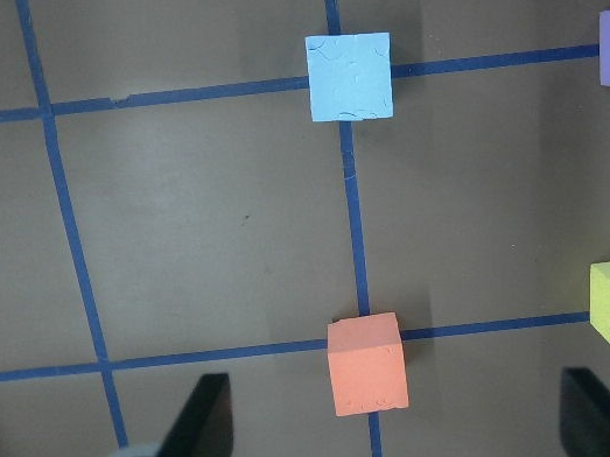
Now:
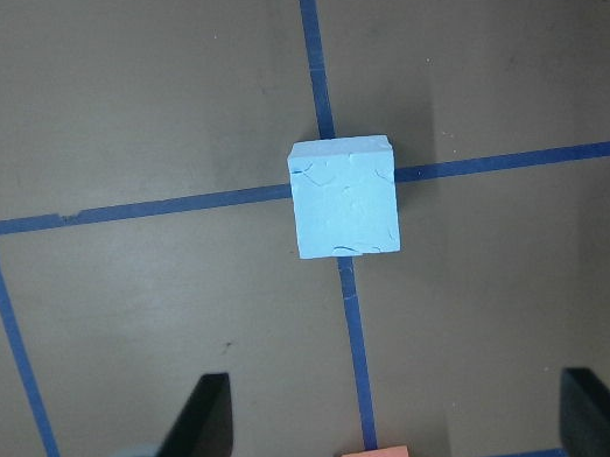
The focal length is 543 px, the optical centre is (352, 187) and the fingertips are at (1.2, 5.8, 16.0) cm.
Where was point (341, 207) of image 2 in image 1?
[346, 78]
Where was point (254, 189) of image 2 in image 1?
[274, 80]
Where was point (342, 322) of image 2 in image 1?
[343, 199]
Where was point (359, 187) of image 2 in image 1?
[361, 62]
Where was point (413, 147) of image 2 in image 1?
[405, 48]
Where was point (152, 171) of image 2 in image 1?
[189, 63]
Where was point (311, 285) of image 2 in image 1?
[318, 165]
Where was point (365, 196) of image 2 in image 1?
[366, 70]
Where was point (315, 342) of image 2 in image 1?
[320, 216]
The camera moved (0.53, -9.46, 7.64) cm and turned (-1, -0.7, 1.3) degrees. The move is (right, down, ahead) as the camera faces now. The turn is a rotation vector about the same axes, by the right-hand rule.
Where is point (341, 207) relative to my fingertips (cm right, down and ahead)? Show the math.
Match in image 1: (346, 78)
Lens distortion: small
Corrected for the turn = (346, 78) rotated by (1, 0.7, -1.3) degrees = (350, 68)
Shift in y = 68 − 207 = -139 px
Pixels from centre = 68 − 187 = -119 px
Depth = (focal length × move down − pixels from centre × move ahead) ÷ shift = (543 × (-9.46) − (-119) × 7.64) ÷ (-139) = (-5136.78 − (-909.16)) ÷ (-139) = -4227.62 ÷ (-139) = 30.4 cm
Right of the camera = (x − centre x) × depth ÷ focal length = (341 − 352) × 30.4 ÷ 543 = -0.6 cm
Down from the camera = (y − centre y) × depth ÷ focal length = (207 − 187) × 30.4 ÷ 543 = 1.1 cm
From the fingertips = (right, down, depth) − fingertips = (-0.6, 1.1, 30.4) − (1.2, 5.8, 16.0) = (-1.8, -4.7, 14.4) cm
Between the fingers? no
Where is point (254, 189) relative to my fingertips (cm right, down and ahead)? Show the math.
Match in image 1: (274, 80)
Lens distortion: small
Corrected for the turn = (274, 80) rotated by (1, 0.7, -1.3) degrees = (278, 72)
Shift in y = 72 − 189 = -117 px
Pixels from centre = 72 − 187 = -115 px
Depth = (focal length × move down − pixels from centre × move ahead) ÷ shift = (543 × (-9.46) − (-115) × 7.64) ÷ (-117) = (-5136.78 − (-878.6)) ÷ (-117) = -4258.18 ÷ (-117) = 36.4 cm
Right of the camera = (x − centre x) × depth ÷ focal length = (254 − 352) × 36.4 ÷ 543 = -6.6 cm
Down from the camera = (y − centre y) × depth ÷ focal length = (189 − 187) × 36.4 ÷ 543 = 0.1 cm
From the fingertips = (right, down, depth) − fingertips = (-6.6, 0.1, 36.4) − (1.2, 5.8, 16.0) = (-7.8, -5.7, 20.4) cm
Between the fingers? no
